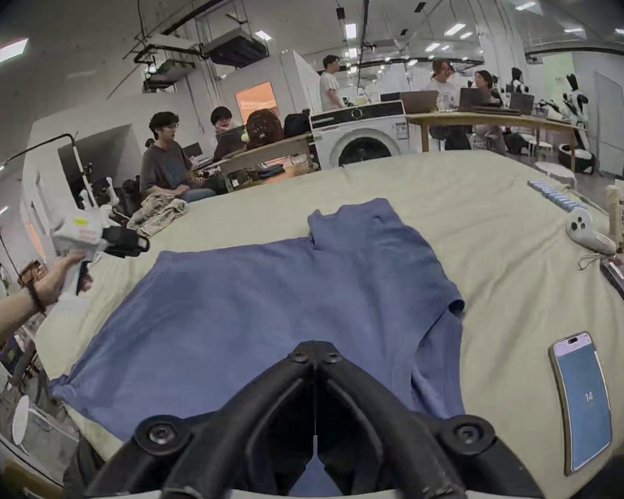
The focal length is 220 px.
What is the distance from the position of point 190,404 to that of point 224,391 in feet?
0.157

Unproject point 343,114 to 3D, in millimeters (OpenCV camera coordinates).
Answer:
(188, -809, 1154)

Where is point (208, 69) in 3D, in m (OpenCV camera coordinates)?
(-2.902, -5.010, 4.321)

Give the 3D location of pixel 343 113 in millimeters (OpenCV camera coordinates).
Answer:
(191, -816, 1150)

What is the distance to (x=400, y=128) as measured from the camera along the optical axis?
1136mm

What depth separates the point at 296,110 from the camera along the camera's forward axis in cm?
529.7

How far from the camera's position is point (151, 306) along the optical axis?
0.355 metres

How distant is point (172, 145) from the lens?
1541 millimetres

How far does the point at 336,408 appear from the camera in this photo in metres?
0.072

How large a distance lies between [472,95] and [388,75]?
657.6 centimetres

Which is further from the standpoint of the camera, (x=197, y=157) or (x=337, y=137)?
(x=197, y=157)

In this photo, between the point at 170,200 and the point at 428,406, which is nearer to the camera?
the point at 428,406

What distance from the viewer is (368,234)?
0.363 m

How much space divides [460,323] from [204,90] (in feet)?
22.693

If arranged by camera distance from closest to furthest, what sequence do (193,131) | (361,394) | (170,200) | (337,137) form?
(361,394), (170,200), (337,137), (193,131)

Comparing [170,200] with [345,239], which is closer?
[345,239]

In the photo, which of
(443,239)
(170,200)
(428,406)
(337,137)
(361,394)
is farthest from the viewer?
(337,137)

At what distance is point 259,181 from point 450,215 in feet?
6.007

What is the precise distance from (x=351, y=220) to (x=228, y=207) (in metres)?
0.596

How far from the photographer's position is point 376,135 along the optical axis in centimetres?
119.2

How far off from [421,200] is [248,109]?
6.562 m

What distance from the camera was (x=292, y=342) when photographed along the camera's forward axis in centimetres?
22.6

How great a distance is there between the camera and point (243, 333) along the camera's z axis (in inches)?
10.11
